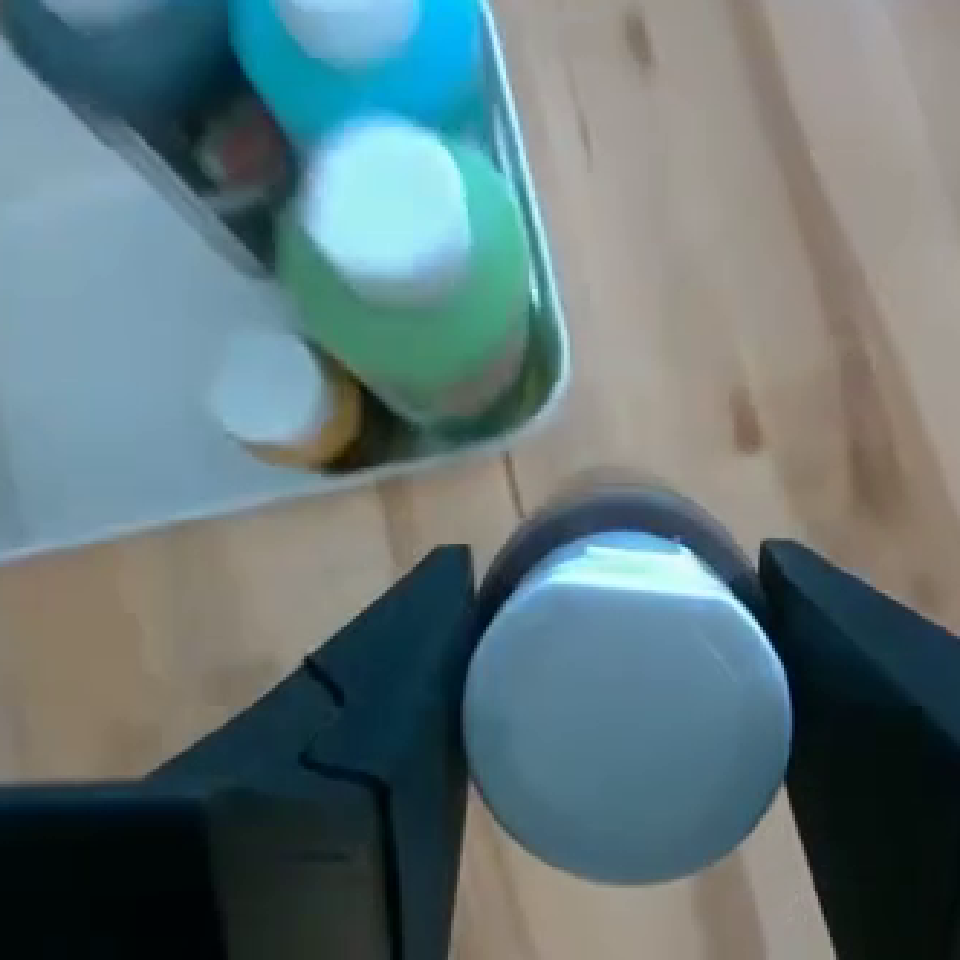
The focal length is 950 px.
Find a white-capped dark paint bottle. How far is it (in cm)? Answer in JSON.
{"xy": [626, 678], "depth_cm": 8.0}
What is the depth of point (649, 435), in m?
0.322
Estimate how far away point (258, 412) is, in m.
0.216
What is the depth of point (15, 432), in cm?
31.5
